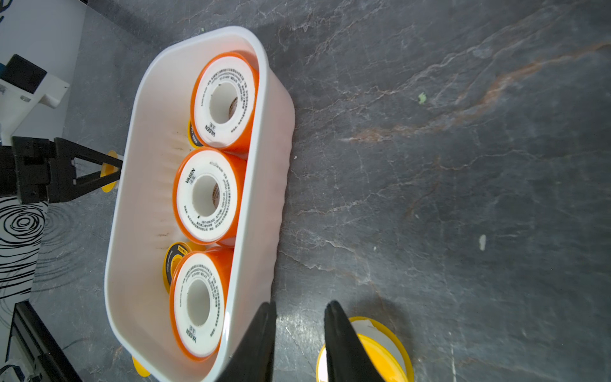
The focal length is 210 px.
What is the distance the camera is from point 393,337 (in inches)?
5.67

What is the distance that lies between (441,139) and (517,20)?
77 mm

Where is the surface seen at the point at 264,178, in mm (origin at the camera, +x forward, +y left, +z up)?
(149, 24, 7)

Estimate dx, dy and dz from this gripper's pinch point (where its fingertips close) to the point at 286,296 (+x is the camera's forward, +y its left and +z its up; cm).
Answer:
(9.1, 1.2, -3.6)

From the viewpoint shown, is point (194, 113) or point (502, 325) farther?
point (194, 113)

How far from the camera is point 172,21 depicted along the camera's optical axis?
1.047 ft

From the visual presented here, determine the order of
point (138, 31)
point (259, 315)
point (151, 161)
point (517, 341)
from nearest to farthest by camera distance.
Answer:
1. point (259, 315)
2. point (517, 341)
3. point (151, 161)
4. point (138, 31)

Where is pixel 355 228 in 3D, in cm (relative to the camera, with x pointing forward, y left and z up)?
(16.5, -4.3, -2.7)

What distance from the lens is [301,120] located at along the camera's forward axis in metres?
0.198

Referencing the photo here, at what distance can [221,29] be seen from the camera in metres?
0.161

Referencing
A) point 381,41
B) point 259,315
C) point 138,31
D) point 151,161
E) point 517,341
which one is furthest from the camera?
point 138,31

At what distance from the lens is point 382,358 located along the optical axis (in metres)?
0.124

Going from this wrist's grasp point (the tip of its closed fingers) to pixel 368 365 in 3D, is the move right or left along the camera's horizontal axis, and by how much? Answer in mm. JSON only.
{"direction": "right", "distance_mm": 19}

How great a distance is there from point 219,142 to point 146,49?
12.15 inches

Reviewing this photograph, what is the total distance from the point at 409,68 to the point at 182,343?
258 mm

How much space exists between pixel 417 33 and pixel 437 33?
0.013 m

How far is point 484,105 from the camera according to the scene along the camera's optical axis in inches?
5.32

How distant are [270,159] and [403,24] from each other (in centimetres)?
14.0

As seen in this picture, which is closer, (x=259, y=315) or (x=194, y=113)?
(x=259, y=315)

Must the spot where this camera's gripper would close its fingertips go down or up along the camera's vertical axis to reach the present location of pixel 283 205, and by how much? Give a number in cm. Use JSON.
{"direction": "up", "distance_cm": 3.8}

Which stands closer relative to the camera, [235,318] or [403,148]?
[235,318]

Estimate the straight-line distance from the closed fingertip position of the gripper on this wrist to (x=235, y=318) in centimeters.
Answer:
5.9

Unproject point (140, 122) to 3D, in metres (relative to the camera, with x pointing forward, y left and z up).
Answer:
(0.216, 0.160, 0.064)

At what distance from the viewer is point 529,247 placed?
0.392 feet

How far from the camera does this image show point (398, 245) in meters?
0.150

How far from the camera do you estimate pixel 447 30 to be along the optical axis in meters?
0.149

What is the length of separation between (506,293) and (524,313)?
0.036ft
